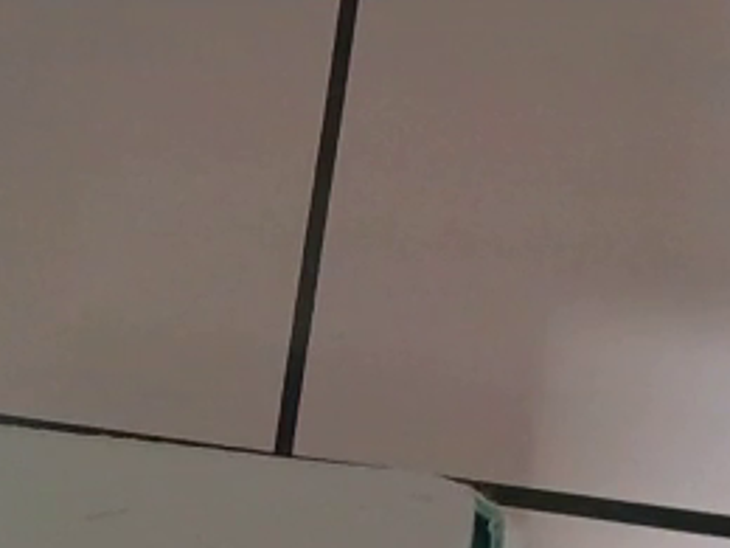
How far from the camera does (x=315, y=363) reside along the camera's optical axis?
22.0 centimetres

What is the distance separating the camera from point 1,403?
0.240m

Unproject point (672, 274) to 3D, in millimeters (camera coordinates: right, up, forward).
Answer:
(56, 0, 203)

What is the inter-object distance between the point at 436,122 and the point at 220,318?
59 mm

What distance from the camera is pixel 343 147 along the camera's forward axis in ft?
0.749

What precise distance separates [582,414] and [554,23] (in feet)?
0.249

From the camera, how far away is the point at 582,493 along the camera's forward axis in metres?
0.199

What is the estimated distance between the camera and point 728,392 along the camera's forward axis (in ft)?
0.642

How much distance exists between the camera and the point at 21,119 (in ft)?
0.832

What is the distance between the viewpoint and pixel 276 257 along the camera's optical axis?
228mm

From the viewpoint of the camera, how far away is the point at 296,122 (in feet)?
0.764

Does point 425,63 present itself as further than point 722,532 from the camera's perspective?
Yes

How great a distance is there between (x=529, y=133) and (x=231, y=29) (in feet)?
0.226

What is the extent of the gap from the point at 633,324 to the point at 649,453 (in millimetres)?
24

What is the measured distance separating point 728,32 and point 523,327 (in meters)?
0.066

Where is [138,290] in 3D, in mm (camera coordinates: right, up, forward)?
(-47, -4, 236)

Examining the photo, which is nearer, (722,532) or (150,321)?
(722,532)

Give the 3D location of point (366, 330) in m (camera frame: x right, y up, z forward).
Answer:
(0.000, -0.011, 0.219)

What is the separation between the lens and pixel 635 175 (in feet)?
0.686

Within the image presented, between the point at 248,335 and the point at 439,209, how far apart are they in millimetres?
46
